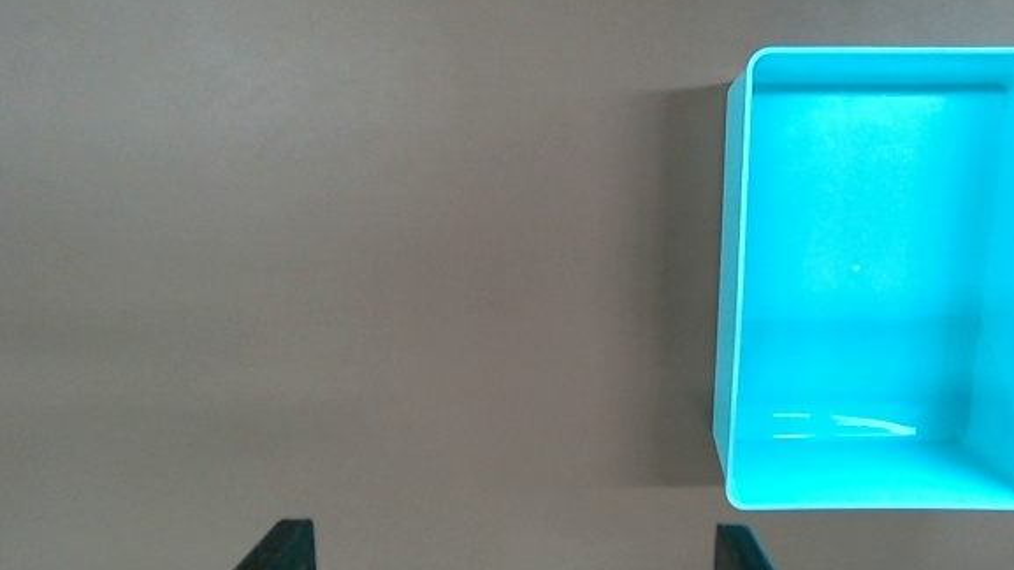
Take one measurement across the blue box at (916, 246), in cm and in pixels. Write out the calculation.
Actual span ≈ 31.9 cm
Endpoints: (906, 507), (925, 50)
Span in the image = √((925 − 906)² + (507 − 50)²) = 457 px
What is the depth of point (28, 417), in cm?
59.3
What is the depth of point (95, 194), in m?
0.555
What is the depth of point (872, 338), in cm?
57.0
